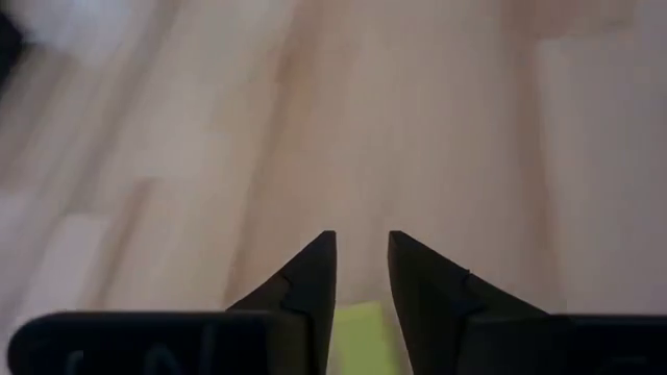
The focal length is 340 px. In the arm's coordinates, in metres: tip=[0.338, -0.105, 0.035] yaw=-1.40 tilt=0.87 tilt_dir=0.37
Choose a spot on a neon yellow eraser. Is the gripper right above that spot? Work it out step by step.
Neon yellow eraser: at (361, 339)
Where the gripper would land: (382, 281)
Offset right in the picture ≈ -0.010 m
Offset up in the picture ≈ -0.023 m
Picture right, in the arm's axes = (cos(yaw), sin(yaw)) = (cos(-1.40), sin(-1.40)) = (0.170, -0.985)
Picture up, in the arm's axes = (-sin(yaw), cos(yaw)) = (0.985, 0.170)
Move = offset right * picture right + offset up * picture up = -0.010 * (0.170, -0.985) + (-0.023) * (0.985, 0.170) = (-0.024, 0.006) m
Goal = tip + move = (0.338, -0.105) + (-0.024, 0.006) = (0.314, -0.099) m
Distance to move = sqrt((-0.024)^2 + 0.006^2) = 0.025 m
Lined up (within 0.02 m)? 0.025 >= 0.02, so no
